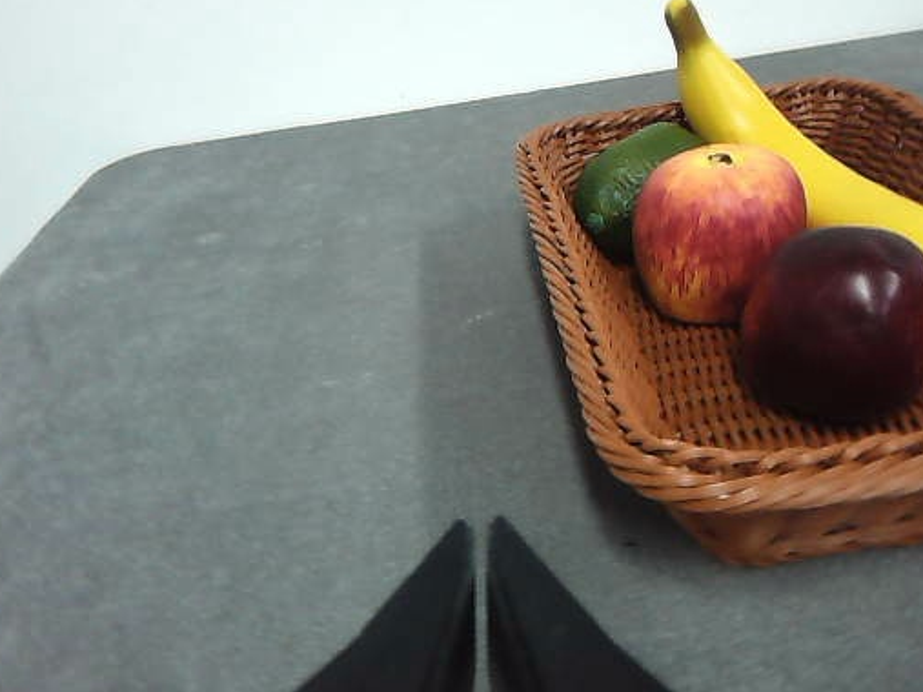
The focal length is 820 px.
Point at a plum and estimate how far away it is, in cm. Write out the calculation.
Pixel: (836, 319)
Opposite edges: (819, 421), (862, 227)
Size in the image = sqrt((862 - 819)^2 + (421 - 227)^2) = 199 px
Real size: about 6.8 cm
Depth = focal length * real size / size in the image = 820 * 6.8 / 199 = 28.0 cm
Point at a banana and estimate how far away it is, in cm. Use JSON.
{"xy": [814, 162], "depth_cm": 36.9}
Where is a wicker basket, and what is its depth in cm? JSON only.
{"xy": [760, 490], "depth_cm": 20.4}
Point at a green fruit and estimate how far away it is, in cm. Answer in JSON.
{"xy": [623, 181], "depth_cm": 38.2}
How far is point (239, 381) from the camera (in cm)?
38.2
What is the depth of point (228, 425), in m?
0.355
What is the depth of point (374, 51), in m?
0.680
